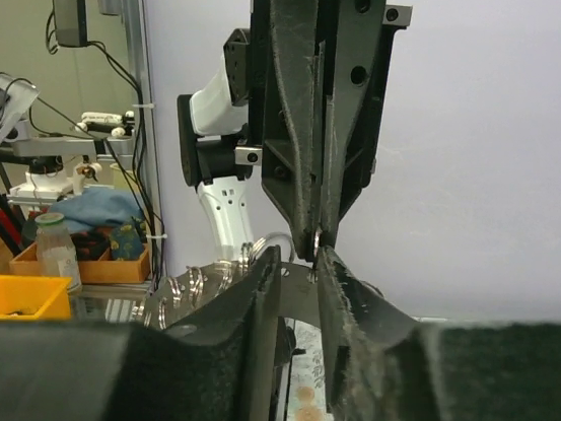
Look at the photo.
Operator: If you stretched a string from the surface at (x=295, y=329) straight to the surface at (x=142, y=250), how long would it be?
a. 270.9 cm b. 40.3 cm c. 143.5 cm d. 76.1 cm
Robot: b
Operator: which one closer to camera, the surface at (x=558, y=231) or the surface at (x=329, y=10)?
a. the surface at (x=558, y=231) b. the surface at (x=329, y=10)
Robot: b
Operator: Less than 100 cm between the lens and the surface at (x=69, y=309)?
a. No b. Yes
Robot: b
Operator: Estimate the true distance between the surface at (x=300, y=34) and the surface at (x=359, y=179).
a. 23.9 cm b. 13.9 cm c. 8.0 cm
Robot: c
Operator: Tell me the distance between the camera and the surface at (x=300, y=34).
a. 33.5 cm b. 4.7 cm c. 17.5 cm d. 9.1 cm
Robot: c
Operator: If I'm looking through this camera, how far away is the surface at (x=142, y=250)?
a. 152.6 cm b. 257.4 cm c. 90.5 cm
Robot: c
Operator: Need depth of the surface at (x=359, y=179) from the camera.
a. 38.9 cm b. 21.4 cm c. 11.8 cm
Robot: b
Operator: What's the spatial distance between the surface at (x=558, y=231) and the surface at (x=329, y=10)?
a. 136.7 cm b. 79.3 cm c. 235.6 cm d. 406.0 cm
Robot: b
